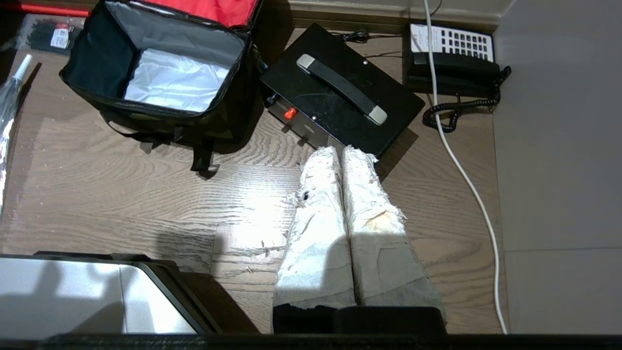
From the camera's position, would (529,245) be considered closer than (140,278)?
No

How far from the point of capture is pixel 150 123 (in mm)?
598

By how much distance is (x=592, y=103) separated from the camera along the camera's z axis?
1.546 ft

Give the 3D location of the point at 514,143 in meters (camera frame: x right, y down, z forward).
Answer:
(0.422, -0.074, 0.647)

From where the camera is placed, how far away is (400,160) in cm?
70.2

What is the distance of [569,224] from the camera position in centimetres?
50.0

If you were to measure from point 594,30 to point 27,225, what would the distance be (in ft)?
3.60

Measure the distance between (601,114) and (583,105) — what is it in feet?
0.12

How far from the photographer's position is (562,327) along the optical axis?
505mm

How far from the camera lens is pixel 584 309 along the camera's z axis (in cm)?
46.8

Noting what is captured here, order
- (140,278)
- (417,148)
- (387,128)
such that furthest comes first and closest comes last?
(417,148)
(387,128)
(140,278)

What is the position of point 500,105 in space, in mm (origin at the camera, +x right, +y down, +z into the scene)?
(427, -166, 706)

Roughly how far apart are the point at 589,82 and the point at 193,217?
2.431 feet

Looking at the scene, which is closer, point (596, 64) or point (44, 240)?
point (596, 64)

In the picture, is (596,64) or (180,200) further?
(180,200)

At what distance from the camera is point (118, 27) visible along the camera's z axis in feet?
2.19

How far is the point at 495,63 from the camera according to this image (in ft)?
2.28

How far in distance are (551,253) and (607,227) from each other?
0.11 m

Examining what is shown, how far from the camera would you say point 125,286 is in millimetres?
444

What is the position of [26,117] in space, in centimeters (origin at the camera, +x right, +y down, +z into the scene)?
(-65.4, -14.2, 71.7)

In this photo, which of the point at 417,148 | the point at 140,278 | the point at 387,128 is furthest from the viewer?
the point at 417,148

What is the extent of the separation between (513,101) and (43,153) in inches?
40.66

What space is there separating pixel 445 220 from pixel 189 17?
2.182 ft
